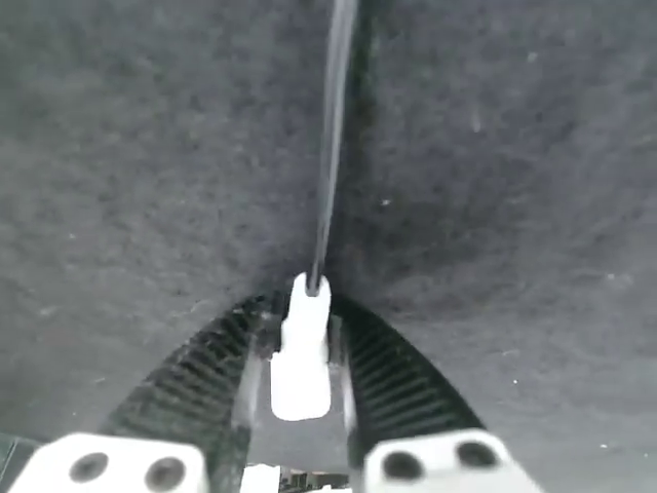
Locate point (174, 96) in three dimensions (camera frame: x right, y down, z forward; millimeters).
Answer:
(-29, -26, 81)

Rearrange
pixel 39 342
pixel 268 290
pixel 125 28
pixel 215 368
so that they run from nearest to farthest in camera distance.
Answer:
pixel 125 28
pixel 215 368
pixel 268 290
pixel 39 342

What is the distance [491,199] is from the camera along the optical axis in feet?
0.308

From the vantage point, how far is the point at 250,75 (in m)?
0.077

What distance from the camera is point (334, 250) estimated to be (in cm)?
11.0

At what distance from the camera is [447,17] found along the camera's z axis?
67 millimetres

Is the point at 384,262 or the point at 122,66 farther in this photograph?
the point at 384,262

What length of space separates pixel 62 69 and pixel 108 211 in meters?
0.035

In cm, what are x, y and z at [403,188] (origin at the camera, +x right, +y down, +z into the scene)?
(1.3, -1.2, 9.3)

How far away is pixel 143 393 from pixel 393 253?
6.1 cm

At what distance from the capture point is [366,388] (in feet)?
0.316

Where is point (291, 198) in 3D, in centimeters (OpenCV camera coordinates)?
(-1.0, -1.0, 9.9)

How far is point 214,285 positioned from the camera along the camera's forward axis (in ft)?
0.412

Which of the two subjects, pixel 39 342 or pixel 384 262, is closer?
pixel 384 262

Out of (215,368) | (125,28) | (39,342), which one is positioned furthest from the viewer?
(39,342)

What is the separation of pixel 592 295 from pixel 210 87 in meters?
0.101

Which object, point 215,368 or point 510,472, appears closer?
point 510,472

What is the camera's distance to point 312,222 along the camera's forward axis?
0.340 ft

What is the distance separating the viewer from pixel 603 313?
122mm

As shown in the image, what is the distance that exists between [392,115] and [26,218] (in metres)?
0.088

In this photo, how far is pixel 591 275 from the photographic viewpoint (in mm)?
110

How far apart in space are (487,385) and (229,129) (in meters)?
0.126

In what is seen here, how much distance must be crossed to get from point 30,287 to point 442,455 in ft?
0.392
